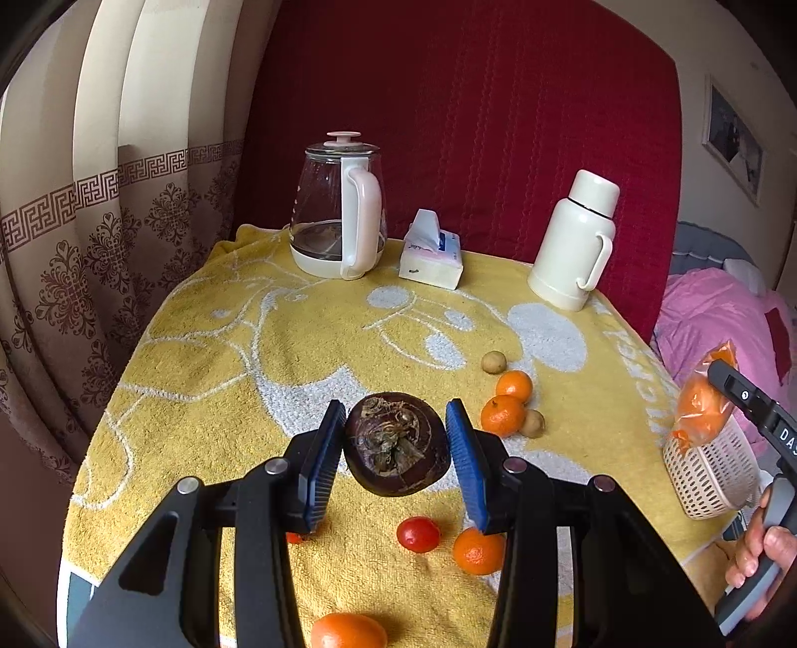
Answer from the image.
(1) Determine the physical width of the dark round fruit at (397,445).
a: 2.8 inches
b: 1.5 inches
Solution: b
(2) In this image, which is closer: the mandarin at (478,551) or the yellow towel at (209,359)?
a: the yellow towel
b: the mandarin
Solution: b
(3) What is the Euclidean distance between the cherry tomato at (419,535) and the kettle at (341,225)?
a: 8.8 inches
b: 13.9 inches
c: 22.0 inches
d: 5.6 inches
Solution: b
